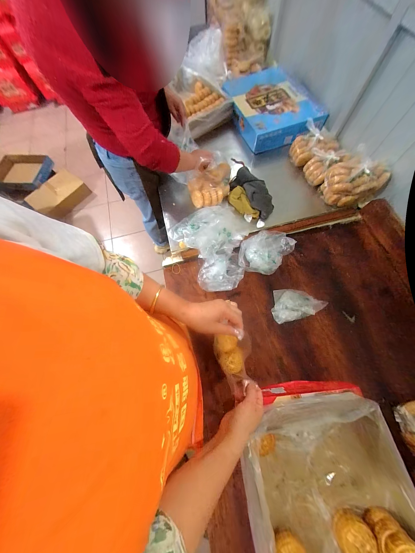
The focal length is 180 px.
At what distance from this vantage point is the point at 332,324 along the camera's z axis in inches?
24.29

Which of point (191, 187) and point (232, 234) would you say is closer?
point (232, 234)

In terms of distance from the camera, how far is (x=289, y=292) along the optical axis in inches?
25.21

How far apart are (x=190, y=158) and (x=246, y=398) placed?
727 millimetres

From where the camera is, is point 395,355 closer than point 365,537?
No

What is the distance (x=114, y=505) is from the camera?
0.421 feet

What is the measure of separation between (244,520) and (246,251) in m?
0.74

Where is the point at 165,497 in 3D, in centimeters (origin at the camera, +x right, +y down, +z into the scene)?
(-6.2, 32.6, 26.8)

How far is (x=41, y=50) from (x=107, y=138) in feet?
0.72

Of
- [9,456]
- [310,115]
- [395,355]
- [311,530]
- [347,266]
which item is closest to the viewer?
[9,456]

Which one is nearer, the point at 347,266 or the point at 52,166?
the point at 347,266

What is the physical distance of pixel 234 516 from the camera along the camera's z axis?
0.48 metres

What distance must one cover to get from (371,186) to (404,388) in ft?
2.10

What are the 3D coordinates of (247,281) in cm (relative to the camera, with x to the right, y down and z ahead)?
(15.0, 2.0, 68.3)

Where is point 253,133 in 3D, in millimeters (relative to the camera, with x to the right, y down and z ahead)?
(203, -633, 808)

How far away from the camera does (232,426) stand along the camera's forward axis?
1.087 ft

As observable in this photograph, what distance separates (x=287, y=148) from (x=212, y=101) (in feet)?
1.56

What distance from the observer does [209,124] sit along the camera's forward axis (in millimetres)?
882

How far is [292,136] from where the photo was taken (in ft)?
2.63

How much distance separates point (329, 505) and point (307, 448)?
0.11 metres

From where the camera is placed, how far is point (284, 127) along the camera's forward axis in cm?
77.6

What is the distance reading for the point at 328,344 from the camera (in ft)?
1.96

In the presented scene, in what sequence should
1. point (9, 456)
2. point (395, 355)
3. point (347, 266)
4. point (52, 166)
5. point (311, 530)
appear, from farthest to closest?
point (52, 166) → point (347, 266) → point (395, 355) → point (311, 530) → point (9, 456)
